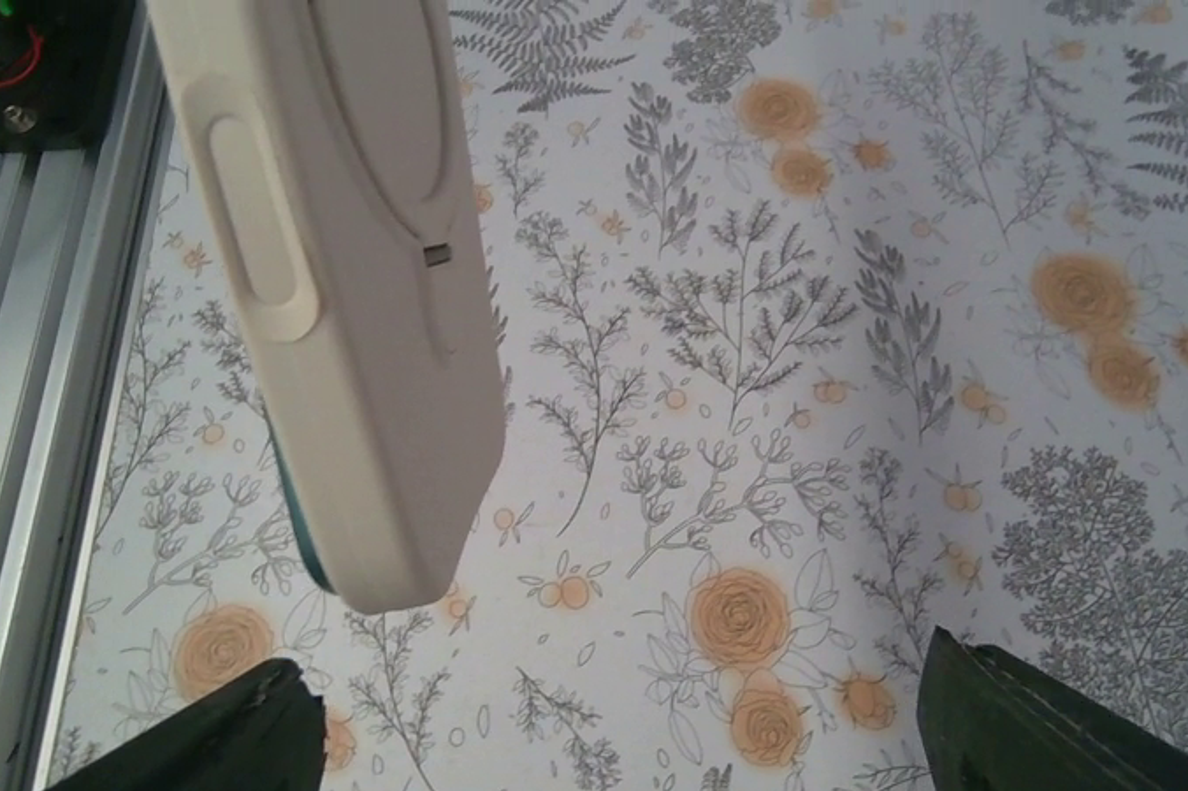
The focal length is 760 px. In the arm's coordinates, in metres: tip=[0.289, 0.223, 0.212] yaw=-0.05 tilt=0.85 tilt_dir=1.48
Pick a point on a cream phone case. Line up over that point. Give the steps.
Cream phone case: at (308, 79)
Spot straight below the gripper: (619, 735)
Gap right in the image ≈ -0.036 m
Gap up in the image ≈ 0.059 m
Image right, in the arm's axes = (cos(yaw), sin(yaw)) = (cos(-0.05), sin(-0.05)) = (0.999, -0.050)
Image up, in the arm's axes = (-sin(yaw), cos(yaw)) = (0.050, 0.999)
Move = gap right × image right + gap up × image up = -0.036 × (0.999, -0.050) + 0.059 × (0.050, 0.999) = (-0.033, 0.061) m
New position = tip + move = (0.289, 0.223) + (-0.033, 0.061) = (0.256, 0.284) m
Distance to move = √((-0.033)² + 0.061²) = 0.069 m
Lined up to begin with (within 0.02 m)? 0.069 ≥ 0.02, so no
